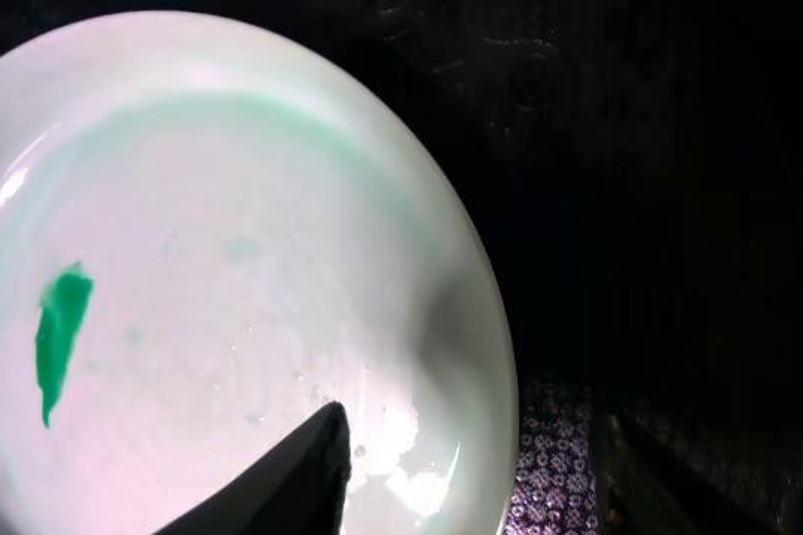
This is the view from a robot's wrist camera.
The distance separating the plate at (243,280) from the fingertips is 6.9 centimetres.
